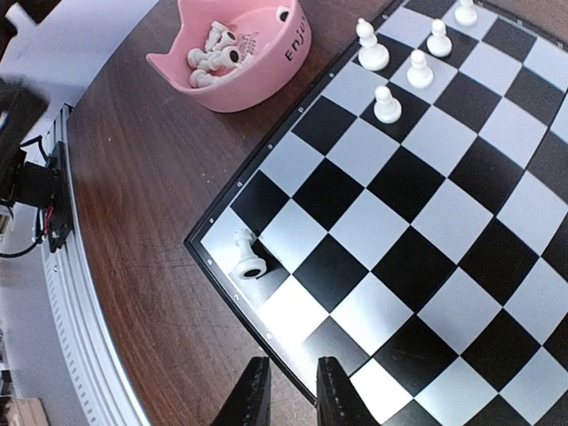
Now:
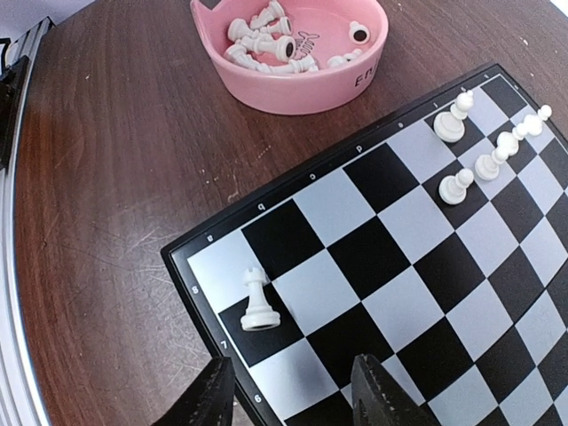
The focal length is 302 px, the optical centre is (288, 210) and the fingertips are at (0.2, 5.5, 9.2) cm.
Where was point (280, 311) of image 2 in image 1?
[266, 259]
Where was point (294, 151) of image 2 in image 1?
[261, 132]
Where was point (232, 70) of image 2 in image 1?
[192, 93]
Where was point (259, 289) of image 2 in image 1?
[246, 244]
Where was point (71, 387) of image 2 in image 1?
[152, 373]
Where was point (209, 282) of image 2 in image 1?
[217, 253]
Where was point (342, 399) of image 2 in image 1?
[334, 323]
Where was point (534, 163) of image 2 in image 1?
[477, 50]
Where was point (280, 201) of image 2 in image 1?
[251, 174]
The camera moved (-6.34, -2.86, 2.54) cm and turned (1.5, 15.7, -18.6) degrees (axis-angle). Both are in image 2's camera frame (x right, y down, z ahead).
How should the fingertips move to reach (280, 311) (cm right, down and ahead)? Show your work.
Match in image 1: (266, 259)
Lens distortion: small
Without the rotation = (266, 259) rotated by (-1.5, -15.7, 18.6) degrees = (163, 246)
Parallax in x = 163 - 280 = -117 px
Pixels from centre = 163 - 288 = -125 px
Depth = (focal length * move right - pixels from centre * move ahead) / parallax = (302 * (-6.34) - (-125) * 2.54) / (-117) = (-1914.68 - (-317.5)) / (-117) = -1597.18 / (-117) = 13.7 cm
Right of the camera ≈ -0.4 cm
Down from the camera ≈ 4.7 cm
Offset = (right, down, depth) - fingertips = (-0.4, 4.7, 13.7) - (0.2, 5.5, 9.2) = (-0.6, -0.8, 4.5) cm
Would closing now pinch that exact spot? no
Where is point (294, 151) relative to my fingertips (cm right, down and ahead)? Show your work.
Match in image 1: (261, 132)
Lens distortion: small
Without the rotation = (261, 132) rotated by (-1.5, -15.7, 18.6) degrees = (202, 118)
Parallax in x = 202 - 294 = -92 px
Pixels from centre = 202 - 288 = -86 px
Depth = (focal length * move right - pixels from centre * move ahead) / parallax = (302 * (-6.34) - (-86) * 2.54) / (-92) = (-1914.68 - (-218.44)) / (-92) = -1696.24 / (-92) = 18.4 cm
Right of the camera = (x - centre x) * depth / focal length = (294 - 288) * 18.4 / 302 = 0.4 cm
Down from the camera = (y - centre y) * depth / focal length = (151 - 210) * 18.4 / 302 = -3.6 cm
Offset = (right, down, depth) - fingertips = (0.4, -3.6, 18.4) - (0.2, 5.5, 9.2) = (0.2, -9.1, 9.2) cm
Would closing now pinch that exact spot? no
